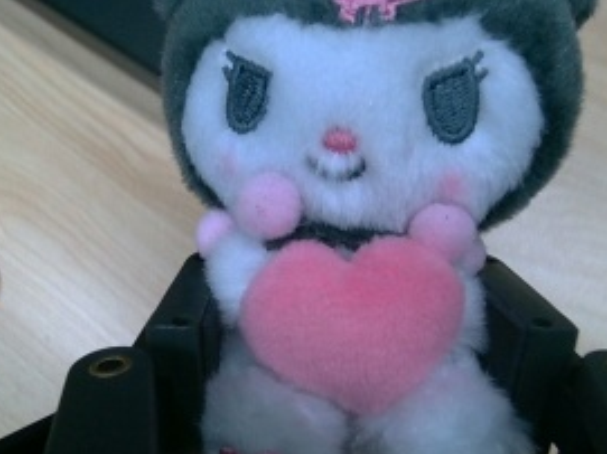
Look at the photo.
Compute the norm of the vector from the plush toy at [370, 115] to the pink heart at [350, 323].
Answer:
The distance separating the plush toy at [370, 115] and the pink heart at [350, 323] is roughly 3 cm.
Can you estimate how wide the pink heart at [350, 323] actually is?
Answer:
Side to side, the width of the pink heart at [350, 323] is about 3 cm.
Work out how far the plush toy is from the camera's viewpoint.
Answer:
The distance from the camera to the plush toy is 6 cm.
